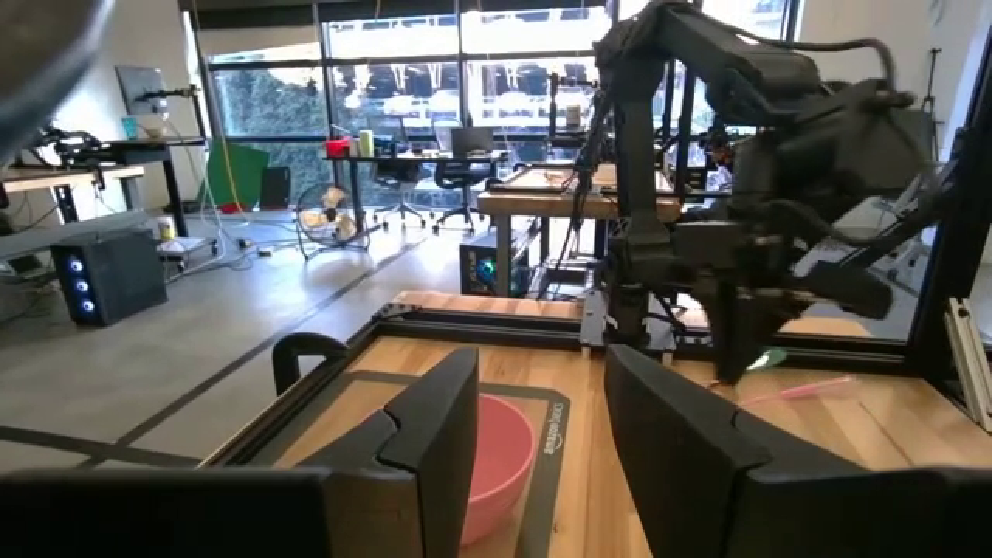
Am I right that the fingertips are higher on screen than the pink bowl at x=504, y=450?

yes

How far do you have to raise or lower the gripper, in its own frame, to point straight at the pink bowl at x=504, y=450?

down 229mm

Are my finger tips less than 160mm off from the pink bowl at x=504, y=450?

no

